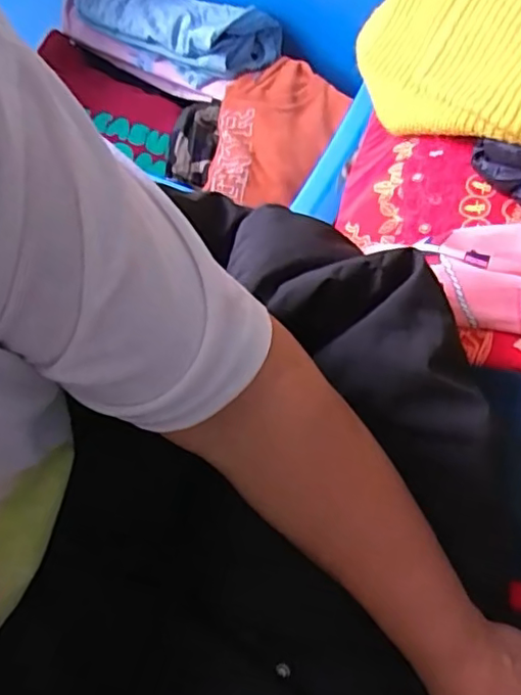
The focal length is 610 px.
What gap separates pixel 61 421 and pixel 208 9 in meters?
0.804

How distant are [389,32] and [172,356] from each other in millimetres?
379

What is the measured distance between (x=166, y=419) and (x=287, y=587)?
0.161 metres

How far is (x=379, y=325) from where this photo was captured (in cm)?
36.8

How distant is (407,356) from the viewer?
0.363m

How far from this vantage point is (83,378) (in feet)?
0.875

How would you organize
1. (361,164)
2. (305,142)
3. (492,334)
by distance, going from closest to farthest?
(492,334) < (361,164) < (305,142)

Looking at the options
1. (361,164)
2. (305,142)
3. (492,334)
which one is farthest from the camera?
(305,142)

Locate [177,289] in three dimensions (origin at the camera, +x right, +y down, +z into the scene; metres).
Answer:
(-0.034, -0.024, 0.270)

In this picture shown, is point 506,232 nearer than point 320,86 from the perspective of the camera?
Yes

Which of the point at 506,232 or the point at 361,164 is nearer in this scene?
the point at 506,232

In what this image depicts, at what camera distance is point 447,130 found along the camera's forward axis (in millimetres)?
456

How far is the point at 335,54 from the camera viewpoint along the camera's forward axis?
2.944 feet

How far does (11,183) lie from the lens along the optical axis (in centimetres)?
21.4

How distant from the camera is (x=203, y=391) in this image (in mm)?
292

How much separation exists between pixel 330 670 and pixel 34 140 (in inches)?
13.08

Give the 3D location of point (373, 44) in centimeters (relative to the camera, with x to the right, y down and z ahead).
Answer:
(9.6, -24.9, 51.6)

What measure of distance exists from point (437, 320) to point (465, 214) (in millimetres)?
123

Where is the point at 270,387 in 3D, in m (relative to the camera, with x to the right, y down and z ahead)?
(0.006, 0.021, 0.307)

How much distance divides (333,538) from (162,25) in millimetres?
826

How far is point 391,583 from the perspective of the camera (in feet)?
1.072

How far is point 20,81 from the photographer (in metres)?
0.214

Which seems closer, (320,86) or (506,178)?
(506,178)
